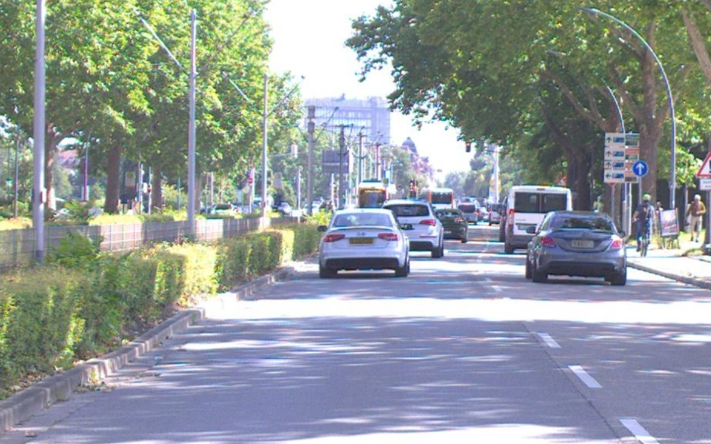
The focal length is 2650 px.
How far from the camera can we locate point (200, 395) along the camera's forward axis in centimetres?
2129

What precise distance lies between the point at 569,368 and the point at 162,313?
684cm

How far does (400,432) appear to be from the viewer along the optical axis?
1794 centimetres

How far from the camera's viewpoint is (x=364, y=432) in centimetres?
1794

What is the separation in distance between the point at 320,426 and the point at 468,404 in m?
2.02

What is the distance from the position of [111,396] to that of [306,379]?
7.22 feet

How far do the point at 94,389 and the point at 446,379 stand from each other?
126 inches

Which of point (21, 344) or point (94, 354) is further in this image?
point (94, 354)

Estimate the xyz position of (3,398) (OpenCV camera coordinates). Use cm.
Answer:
(-252, 126, 1907)

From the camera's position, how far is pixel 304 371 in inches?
961

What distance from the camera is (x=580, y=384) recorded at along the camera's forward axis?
22.2 meters

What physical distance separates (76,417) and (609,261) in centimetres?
3111

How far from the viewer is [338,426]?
1828 cm

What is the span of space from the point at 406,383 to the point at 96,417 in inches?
147

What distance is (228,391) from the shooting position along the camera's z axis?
867 inches

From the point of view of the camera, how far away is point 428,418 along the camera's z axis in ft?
62.0

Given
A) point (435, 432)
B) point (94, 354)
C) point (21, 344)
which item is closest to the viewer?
point (435, 432)

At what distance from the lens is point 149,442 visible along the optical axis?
17385 millimetres

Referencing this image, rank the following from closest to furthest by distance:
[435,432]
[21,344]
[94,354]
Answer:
[435,432] → [21,344] → [94,354]

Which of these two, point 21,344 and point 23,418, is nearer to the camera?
point 23,418

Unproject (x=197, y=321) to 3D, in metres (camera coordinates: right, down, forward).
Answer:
(-1.88, 1.18, 31.79)

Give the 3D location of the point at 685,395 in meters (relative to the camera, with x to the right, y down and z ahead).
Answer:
(2.68, 1.40, 21.46)
